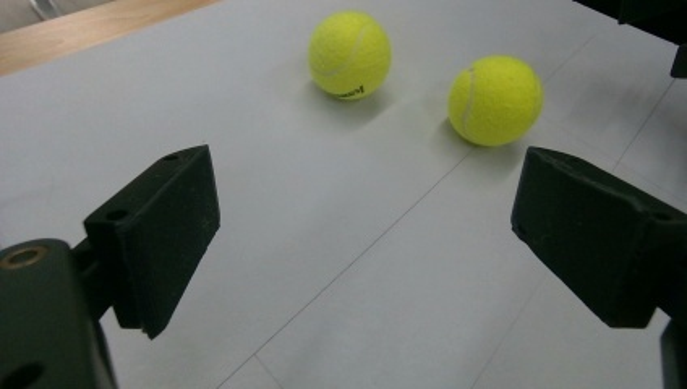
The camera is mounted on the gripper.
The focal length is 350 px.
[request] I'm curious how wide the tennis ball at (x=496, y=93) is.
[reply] The tennis ball at (x=496, y=93): about 6.3 cm.
